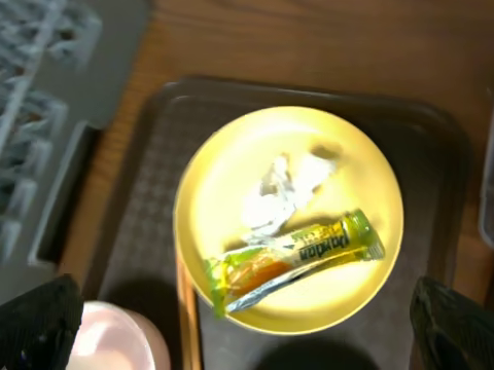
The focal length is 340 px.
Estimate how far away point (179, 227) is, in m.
0.292
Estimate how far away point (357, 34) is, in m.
0.314
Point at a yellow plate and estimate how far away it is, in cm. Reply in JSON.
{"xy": [223, 176], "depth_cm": 29.8}
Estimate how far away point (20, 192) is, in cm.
29.9
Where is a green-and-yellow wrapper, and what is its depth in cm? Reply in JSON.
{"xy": [296, 256], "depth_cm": 25.7}
